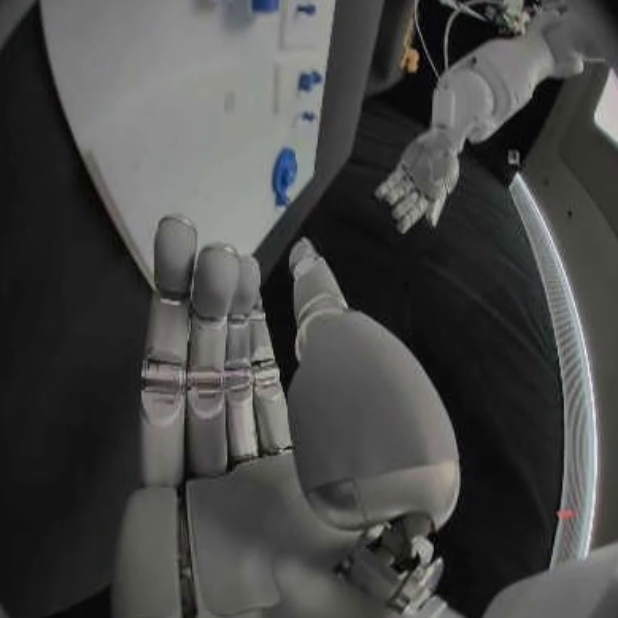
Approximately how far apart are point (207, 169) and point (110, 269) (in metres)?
0.113

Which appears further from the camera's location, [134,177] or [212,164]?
[212,164]

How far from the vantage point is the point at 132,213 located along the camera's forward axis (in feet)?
0.394

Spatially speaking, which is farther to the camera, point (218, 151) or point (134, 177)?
point (218, 151)

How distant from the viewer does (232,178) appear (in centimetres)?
21.6

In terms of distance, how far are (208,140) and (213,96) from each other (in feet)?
0.110

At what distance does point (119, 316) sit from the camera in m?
0.143

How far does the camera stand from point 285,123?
26.4 centimetres

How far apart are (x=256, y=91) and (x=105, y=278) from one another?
0.690 ft

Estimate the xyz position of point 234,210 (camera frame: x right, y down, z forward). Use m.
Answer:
(-0.091, -0.099, 0.246)

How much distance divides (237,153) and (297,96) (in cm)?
14.1

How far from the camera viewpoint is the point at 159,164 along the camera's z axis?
12.5cm

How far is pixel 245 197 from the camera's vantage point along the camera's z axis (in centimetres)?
25.7

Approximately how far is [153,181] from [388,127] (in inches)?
90.47

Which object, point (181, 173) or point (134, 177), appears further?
point (181, 173)

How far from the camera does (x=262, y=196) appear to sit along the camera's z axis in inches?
11.71

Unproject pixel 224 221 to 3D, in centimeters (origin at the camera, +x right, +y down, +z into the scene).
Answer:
(-9.9, -8.5, 23.6)

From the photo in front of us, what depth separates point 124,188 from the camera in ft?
0.346

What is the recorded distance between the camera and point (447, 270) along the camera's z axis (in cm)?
95.4

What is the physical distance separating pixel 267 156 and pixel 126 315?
0.764ft

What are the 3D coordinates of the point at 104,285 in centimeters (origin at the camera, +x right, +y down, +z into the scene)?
(-16.0, -1.9, 12.0)
